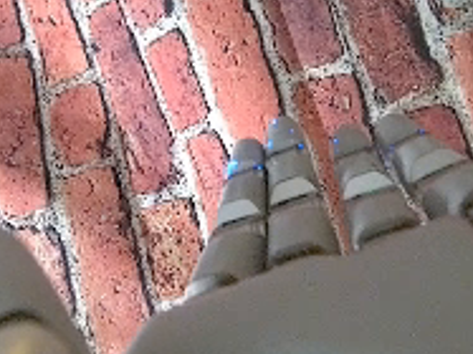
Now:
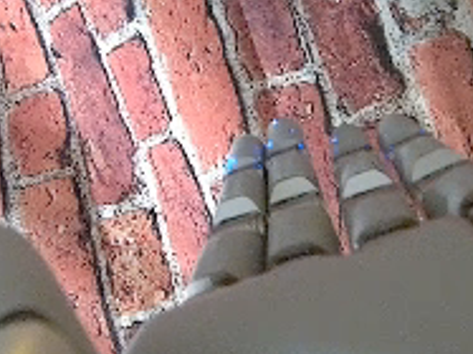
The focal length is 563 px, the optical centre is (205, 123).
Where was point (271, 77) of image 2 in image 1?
[308, 69]
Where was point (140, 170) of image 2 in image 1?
[178, 160]
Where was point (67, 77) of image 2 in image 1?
[105, 69]
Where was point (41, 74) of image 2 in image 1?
[80, 67]
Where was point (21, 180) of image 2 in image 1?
[64, 170]
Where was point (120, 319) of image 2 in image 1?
[161, 305]
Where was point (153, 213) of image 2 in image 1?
[191, 202]
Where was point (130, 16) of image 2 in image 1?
[168, 10]
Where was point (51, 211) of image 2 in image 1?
[93, 200]
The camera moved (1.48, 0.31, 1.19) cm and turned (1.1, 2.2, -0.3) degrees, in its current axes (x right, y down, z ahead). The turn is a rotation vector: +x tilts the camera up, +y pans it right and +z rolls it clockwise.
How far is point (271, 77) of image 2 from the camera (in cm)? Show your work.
In image 1: (308, 69)
Lens distortion: small
With the camera's turn undone = (308, 69) rotated by (-1.1, -2.2, 0.3) degrees = (286, 81)
Shift in x = 286 − 271 = 15 px
Pixels from centre = 286 − 205 = 81 px
Depth = (focal length × move right − pixels from centre × move ahead) / shift = (563 × 1.48 − 81 × 1.19) / 15 = (833.24 − 96.39) / 15 = 736.85 / 15 = 49.1 cm
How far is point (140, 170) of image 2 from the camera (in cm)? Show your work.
In image 1: (178, 160)
Lens distortion: small
With the camera's turn undone = (178, 160) rotated by (-1.1, -2.2, 0.3) degrees = (156, 171)
Shift in x = 156 − 140 = 16 px
Pixels from centre = 156 − 205 = -49 px
Depth = (focal length × move right − pixels from centre × move ahead) / shift = (563 × 1.48 − (-49) × 1.19) / 16 = (833.24 − (-58.31)) / 16 = 891.55 / 16 = 55.7 cm
